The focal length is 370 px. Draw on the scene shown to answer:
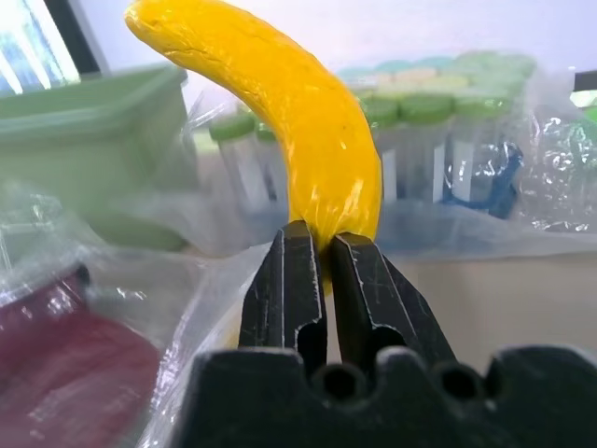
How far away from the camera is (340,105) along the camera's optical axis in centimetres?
11.0

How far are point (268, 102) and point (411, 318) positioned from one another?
0.262 feet

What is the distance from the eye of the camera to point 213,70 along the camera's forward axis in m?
0.125

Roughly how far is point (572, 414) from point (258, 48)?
11.9 centimetres

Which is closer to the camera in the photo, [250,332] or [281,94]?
[250,332]

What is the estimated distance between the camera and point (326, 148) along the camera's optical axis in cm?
10.5

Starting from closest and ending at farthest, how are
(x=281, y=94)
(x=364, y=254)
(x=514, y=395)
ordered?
(x=514, y=395) < (x=364, y=254) < (x=281, y=94)

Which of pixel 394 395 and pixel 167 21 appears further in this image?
pixel 167 21

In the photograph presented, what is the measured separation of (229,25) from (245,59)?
13 mm

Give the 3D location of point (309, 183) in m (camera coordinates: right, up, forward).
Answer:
(0.004, 0.011, 0.105)

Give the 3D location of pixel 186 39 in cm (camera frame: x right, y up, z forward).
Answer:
(-3.6, 6.1, 12.3)

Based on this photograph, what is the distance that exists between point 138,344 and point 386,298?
0.615ft

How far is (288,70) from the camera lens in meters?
0.117

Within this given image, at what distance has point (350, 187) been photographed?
0.102 m

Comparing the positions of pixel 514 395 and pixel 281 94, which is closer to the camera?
pixel 514 395

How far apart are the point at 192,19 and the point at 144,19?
0.019 m

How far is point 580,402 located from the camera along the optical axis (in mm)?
51

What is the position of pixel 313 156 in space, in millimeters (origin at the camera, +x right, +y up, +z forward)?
(6, 19, 106)

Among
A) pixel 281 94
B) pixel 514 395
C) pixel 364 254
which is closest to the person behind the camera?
pixel 514 395

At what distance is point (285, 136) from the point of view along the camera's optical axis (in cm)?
11.1

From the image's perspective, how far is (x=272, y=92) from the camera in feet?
0.380

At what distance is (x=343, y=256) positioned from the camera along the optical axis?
0.085m
